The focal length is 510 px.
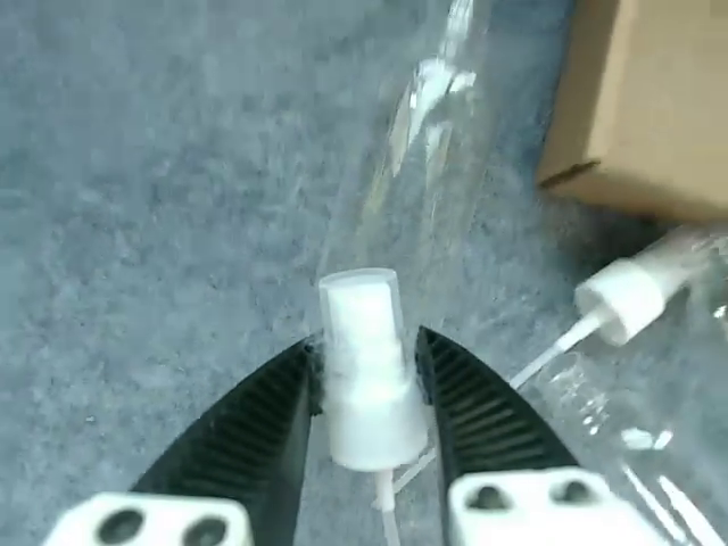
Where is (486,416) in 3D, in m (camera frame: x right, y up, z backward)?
(0.023, -0.027, -0.095)

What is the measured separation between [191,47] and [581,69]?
0.418 feet

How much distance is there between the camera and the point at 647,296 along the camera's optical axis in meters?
0.16

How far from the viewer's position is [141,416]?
0.596 ft

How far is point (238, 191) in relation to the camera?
179 mm

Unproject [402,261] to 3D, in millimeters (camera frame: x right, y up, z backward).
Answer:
(13, 4, -179)

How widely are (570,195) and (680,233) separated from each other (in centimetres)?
4.1

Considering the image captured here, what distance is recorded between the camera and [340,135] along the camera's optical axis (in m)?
0.18

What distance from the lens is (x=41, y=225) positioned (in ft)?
0.59

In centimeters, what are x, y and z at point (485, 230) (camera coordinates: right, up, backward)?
(4.2, 1.4, -17.9)

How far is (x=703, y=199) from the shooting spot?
14.0 cm

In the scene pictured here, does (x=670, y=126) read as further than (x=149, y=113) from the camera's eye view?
No

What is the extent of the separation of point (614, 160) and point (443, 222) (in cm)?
5.8

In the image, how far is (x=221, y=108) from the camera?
17.8cm

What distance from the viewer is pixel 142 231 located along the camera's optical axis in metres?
0.18

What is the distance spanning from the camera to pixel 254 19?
17.7 cm

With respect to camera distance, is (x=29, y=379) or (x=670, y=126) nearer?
(x=670, y=126)

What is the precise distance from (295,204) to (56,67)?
3.74 inches

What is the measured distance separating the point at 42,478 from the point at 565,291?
7.70 inches

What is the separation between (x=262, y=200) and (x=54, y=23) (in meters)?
0.10
